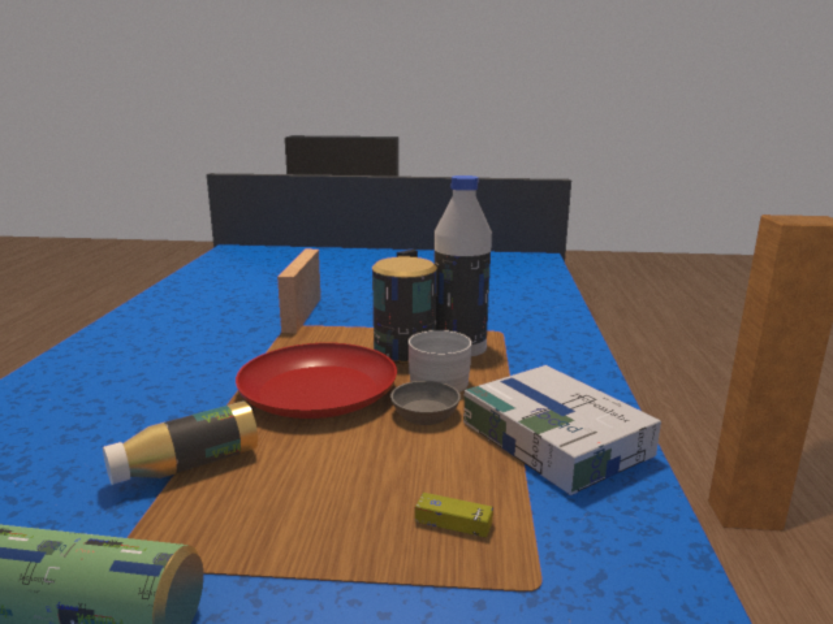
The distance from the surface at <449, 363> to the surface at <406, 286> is 11 cm.
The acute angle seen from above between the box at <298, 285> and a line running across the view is 86 degrees.
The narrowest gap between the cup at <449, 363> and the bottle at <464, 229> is 4 cm.
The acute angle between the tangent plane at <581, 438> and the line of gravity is 90 degrees.
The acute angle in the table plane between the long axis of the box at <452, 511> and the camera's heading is 71 degrees.
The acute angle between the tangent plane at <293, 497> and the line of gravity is 90 degrees.
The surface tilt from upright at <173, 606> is 0 degrees.
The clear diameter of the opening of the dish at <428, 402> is 6 cm.
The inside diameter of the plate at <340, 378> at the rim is 16 cm.
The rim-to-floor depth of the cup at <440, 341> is 4 cm.
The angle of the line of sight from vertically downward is 71 degrees.
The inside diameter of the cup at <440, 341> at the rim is 6 cm.
